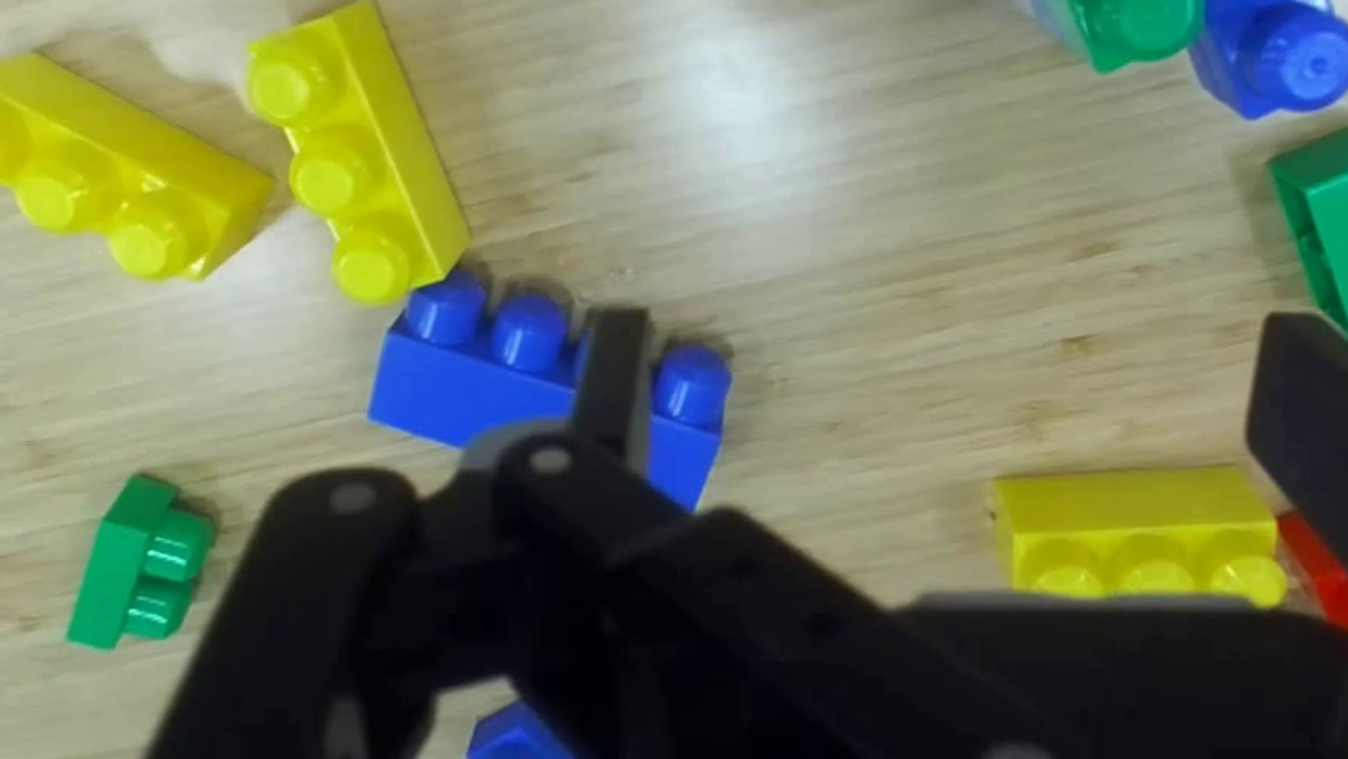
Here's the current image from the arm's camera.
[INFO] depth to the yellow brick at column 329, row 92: 0.351 metres.
